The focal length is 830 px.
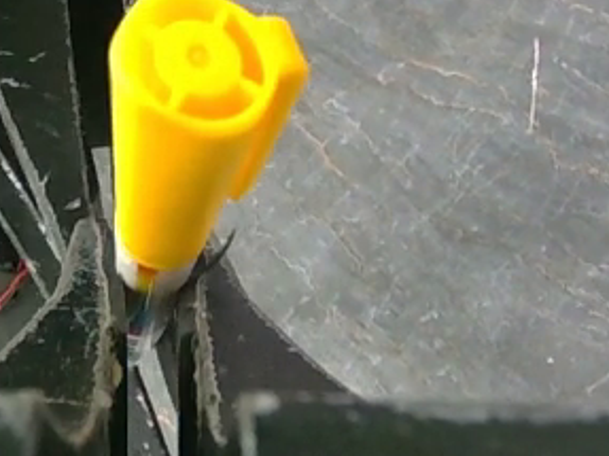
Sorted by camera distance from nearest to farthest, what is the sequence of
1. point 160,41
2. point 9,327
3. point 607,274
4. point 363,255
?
point 160,41, point 607,274, point 363,255, point 9,327

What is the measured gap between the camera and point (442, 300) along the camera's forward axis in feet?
1.642

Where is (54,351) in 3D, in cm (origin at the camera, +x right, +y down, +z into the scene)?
(-3.0, 1.5, 9.9)

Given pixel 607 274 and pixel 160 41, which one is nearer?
pixel 160 41

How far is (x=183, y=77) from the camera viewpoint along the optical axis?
7.0cm

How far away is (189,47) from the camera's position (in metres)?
0.071

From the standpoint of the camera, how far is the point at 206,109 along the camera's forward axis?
0.072m

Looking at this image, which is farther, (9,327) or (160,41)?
(9,327)

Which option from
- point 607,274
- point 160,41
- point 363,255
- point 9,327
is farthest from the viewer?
point 9,327

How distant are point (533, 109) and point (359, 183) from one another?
0.376 feet

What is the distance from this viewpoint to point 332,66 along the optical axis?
1.962 ft

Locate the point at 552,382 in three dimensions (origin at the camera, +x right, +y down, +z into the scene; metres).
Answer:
(0.125, 0.078, 0.462)

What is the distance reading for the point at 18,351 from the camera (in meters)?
0.098

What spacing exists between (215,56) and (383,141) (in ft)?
1.611

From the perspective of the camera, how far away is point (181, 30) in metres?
0.071

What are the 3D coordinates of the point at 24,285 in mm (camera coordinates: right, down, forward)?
(-210, 44, 608)

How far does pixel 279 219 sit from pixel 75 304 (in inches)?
17.53

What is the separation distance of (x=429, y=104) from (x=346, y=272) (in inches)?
4.89

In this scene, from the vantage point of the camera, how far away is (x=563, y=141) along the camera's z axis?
0.514 m

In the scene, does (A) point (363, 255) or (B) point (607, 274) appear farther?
(A) point (363, 255)

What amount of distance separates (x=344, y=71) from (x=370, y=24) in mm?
41

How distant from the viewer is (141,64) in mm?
70

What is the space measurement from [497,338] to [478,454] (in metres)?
0.459
